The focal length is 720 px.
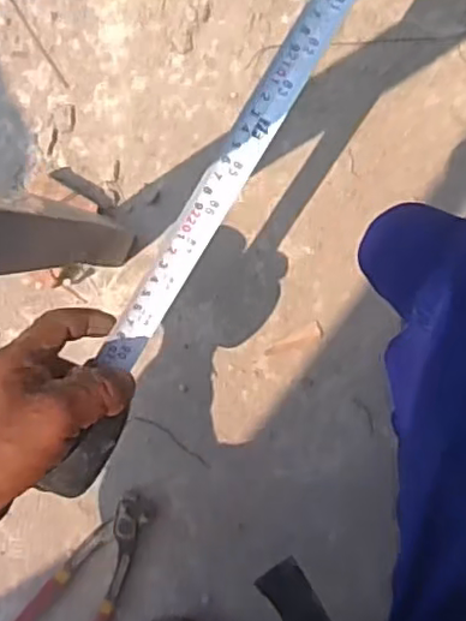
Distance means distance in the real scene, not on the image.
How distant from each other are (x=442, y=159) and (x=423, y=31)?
0.10 m

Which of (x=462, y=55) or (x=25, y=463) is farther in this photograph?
(x=462, y=55)

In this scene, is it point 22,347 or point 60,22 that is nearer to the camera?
point 22,347

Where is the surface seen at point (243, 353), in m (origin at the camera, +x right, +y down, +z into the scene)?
(0.008, 0.037, 0.624)

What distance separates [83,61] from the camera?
23.78 inches

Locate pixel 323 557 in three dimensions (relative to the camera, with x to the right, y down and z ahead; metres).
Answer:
(0.077, 0.212, 0.628)

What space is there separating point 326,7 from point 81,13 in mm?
298

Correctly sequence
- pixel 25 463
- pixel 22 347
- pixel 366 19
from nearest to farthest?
pixel 25 463 → pixel 22 347 → pixel 366 19

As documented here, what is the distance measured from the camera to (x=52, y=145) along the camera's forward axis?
60.6cm

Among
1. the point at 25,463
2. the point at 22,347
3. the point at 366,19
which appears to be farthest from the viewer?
the point at 366,19

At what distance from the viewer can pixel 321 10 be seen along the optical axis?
1.245 ft

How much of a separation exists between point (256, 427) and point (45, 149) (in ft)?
0.98

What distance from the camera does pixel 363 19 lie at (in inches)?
23.51

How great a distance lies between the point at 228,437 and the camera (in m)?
0.63

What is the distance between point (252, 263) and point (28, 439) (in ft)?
1.03

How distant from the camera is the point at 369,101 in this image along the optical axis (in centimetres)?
60.6

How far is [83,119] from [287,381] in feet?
0.93

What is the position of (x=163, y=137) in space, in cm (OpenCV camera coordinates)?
(-5.9, -14.6, 60.9)

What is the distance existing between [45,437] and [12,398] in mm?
26

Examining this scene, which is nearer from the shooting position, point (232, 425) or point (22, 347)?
point (22, 347)

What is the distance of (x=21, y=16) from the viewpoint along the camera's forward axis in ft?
1.98

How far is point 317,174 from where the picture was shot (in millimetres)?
615

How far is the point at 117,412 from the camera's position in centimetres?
38.1
